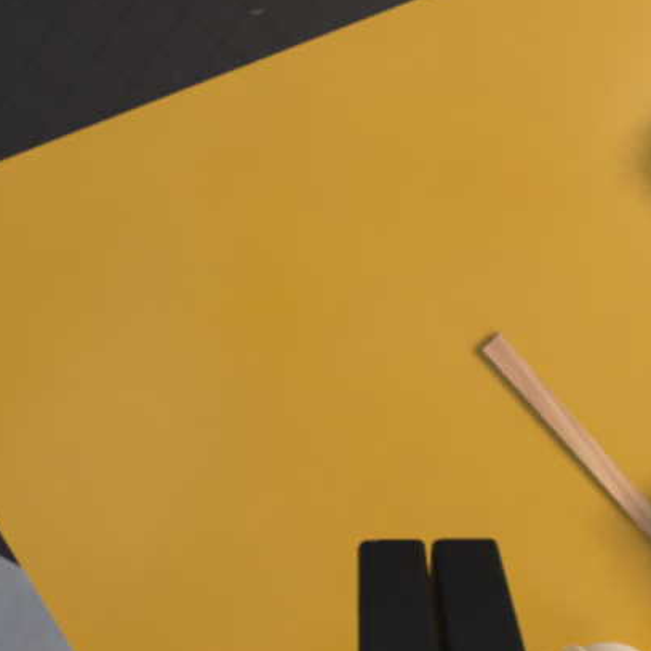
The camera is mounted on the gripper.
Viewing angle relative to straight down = 11 degrees
